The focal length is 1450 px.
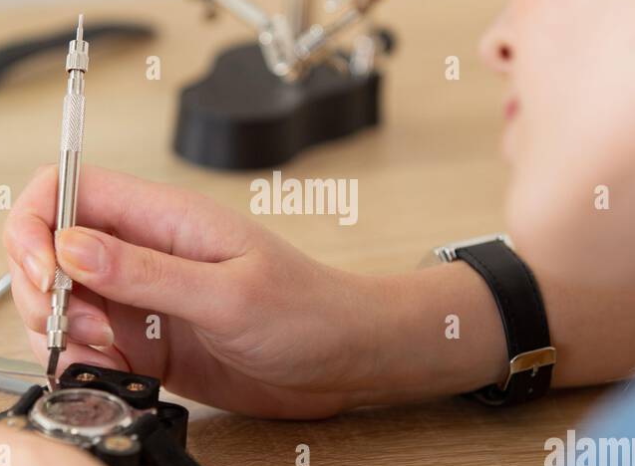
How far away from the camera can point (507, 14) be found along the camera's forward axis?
0.66 metres

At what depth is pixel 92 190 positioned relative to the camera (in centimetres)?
84

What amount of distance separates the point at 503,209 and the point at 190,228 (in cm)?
41

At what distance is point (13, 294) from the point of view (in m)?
0.84

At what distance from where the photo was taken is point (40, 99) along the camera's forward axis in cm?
134

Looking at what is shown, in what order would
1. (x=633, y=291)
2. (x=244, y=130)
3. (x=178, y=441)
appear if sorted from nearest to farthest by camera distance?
(x=178, y=441) → (x=633, y=291) → (x=244, y=130)

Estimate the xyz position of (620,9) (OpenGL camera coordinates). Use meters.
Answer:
(0.12, 0.09, -0.58)

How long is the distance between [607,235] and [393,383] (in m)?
0.26

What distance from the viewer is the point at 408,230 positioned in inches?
44.2

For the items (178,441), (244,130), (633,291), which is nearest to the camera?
(178,441)

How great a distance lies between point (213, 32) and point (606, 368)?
737 millimetres

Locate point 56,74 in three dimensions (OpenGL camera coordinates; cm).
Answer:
(-25, 15, -140)

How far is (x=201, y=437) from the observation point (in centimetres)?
82

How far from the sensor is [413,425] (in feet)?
2.80

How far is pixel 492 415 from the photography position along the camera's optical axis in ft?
2.87

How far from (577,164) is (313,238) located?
1.66 feet

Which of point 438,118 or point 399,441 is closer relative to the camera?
point 399,441

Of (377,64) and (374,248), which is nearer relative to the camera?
(374,248)

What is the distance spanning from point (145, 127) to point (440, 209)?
0.30 m

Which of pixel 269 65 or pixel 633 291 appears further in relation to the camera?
pixel 269 65

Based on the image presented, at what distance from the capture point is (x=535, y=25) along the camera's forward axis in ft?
2.05

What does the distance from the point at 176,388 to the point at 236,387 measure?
0.13 ft

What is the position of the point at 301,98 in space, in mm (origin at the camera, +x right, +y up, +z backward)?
(-14, 120, -1283)
